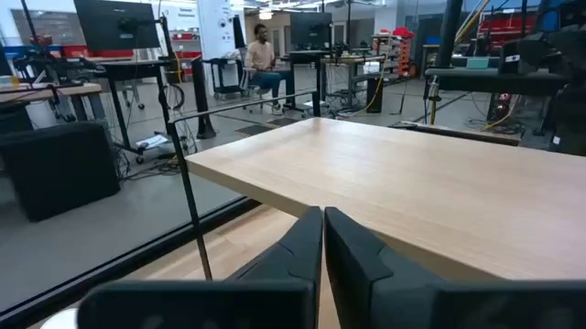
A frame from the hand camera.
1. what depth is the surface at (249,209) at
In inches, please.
Around 17.1 inches
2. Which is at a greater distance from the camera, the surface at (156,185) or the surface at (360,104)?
The surface at (360,104)
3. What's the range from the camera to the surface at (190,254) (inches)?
Around 13.5 inches
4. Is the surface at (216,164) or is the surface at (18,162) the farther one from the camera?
The surface at (18,162)
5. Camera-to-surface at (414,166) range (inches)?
Around 9.1 inches
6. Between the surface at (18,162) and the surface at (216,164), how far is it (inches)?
Around 85.0 inches
